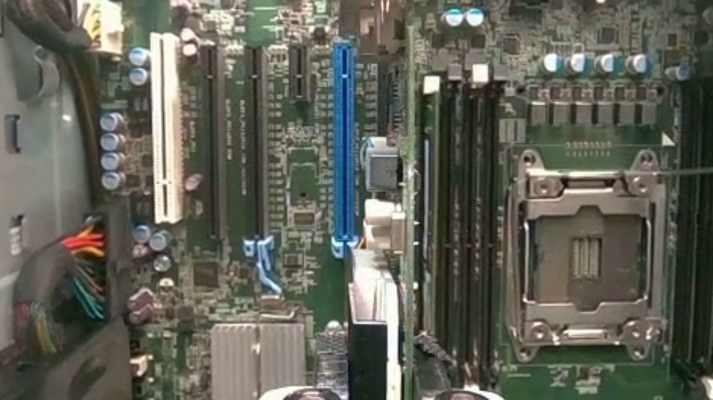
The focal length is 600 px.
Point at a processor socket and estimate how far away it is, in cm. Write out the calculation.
Location: (587, 234)
Edges: (586, 172), (586, 344)
Apparent size = 344 - 172 = 172 px
Real size: about 8.3 cm
Distance = focal length * real size / apparent size = 600 * 8.3 / 172 = 29.0 cm
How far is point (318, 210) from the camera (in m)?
0.286
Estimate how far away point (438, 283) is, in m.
0.285
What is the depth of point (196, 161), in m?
0.283
